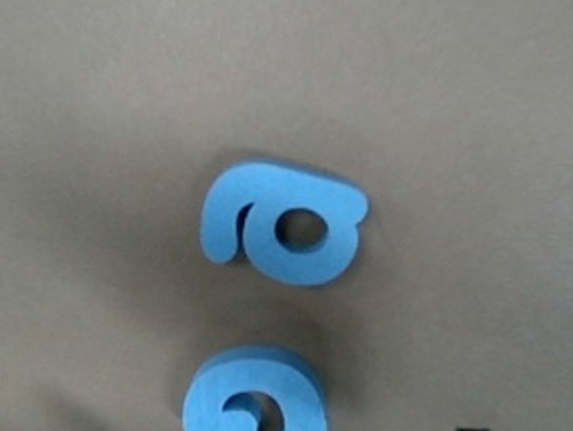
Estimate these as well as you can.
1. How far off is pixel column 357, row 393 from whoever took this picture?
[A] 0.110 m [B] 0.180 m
B
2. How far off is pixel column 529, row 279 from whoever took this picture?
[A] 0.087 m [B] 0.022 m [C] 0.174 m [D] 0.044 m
C
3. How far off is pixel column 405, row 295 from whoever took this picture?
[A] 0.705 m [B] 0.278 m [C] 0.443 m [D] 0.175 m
D
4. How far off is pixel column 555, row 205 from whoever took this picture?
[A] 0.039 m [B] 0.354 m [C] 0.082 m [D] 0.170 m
D
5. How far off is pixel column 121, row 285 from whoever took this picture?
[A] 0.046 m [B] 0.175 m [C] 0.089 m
B
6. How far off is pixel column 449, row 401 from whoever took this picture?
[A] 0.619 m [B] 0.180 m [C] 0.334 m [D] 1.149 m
B
